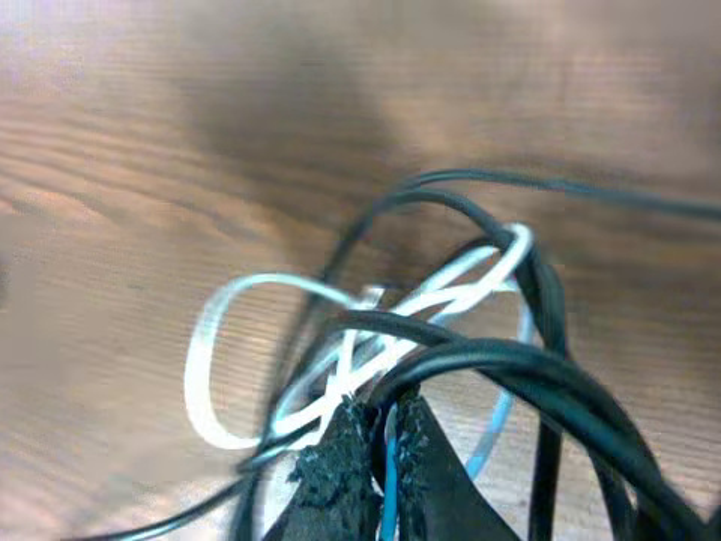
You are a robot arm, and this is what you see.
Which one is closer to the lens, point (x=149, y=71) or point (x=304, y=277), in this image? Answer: point (x=304, y=277)
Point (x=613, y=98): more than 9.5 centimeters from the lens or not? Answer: Yes
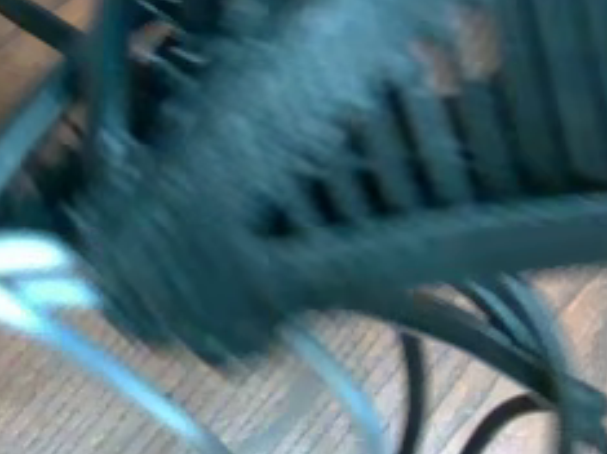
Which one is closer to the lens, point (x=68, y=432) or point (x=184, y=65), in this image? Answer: point (x=184, y=65)
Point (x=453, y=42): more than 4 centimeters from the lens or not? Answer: Yes
